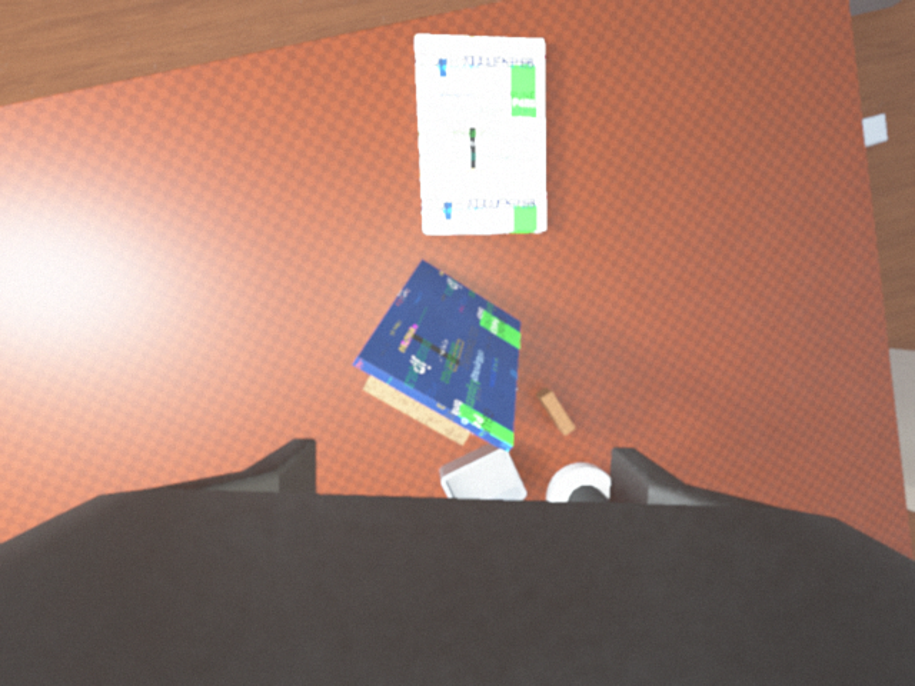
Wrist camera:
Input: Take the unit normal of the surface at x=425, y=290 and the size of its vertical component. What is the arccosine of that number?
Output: Around 59 degrees
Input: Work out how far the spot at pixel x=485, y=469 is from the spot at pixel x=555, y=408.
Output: Around 119mm
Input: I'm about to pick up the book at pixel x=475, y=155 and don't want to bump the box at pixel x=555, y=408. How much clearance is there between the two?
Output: Around 193mm
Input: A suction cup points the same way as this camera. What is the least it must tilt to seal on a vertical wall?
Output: Around 81 degrees
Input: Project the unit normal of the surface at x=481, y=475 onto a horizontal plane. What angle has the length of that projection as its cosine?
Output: Around 90 degrees
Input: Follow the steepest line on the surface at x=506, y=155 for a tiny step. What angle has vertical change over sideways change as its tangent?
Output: Around 0 degrees
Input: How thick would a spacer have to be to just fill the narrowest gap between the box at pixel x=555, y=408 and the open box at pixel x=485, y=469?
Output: Around 71mm
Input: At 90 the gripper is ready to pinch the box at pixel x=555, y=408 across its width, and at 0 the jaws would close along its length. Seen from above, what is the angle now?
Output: Around 55 degrees
